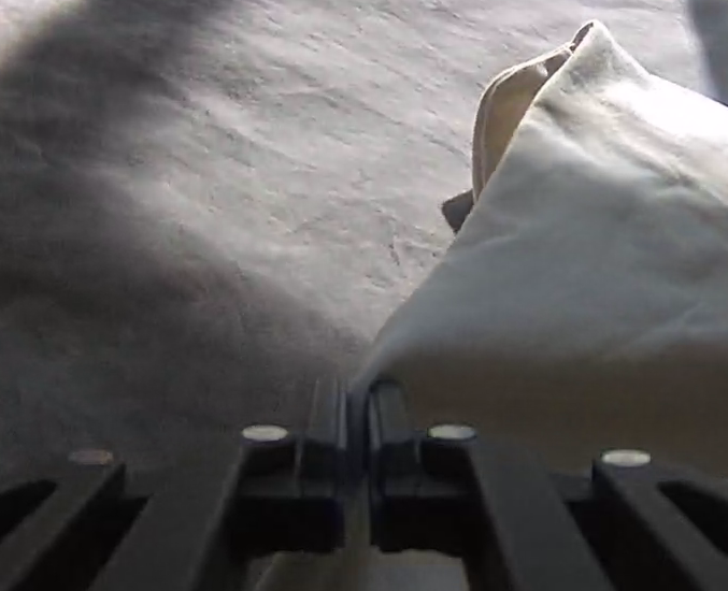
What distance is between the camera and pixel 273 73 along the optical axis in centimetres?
31.9

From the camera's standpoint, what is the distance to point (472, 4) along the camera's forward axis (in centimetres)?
42.2

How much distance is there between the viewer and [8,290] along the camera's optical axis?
8.40 inches

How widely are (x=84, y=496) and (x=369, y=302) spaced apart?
18.3cm

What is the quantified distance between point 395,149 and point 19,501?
0.833 ft

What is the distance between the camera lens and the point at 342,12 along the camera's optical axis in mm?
367

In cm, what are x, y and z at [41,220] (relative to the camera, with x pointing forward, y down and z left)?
(23.2, -2.1, 9.9)

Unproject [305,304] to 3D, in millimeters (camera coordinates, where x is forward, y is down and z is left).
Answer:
(254, 3, 18)

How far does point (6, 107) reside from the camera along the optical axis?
0.828 ft

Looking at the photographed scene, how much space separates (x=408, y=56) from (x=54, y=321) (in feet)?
0.73

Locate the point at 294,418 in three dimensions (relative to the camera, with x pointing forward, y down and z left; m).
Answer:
(0.227, 0.035, 0.020)

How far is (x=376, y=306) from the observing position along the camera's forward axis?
0.867 feet

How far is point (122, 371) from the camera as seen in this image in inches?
8.42

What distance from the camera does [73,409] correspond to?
20.2 cm

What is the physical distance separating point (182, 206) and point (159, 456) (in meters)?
0.09

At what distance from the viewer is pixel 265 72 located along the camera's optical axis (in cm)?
31.7

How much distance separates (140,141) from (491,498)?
215 millimetres
